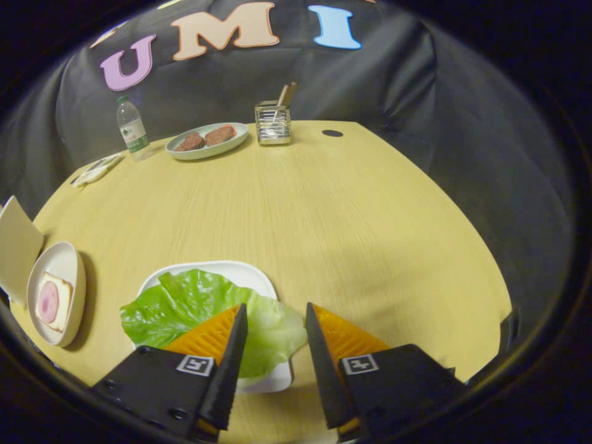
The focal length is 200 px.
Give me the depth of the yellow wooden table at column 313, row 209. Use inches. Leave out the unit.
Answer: 10.7
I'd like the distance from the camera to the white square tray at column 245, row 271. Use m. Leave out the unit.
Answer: 0.189
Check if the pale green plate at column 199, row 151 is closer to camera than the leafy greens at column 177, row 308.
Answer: Nope
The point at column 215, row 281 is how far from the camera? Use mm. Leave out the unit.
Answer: 164
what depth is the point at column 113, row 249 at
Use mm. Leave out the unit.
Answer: 202
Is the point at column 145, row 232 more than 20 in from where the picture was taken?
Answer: Nope
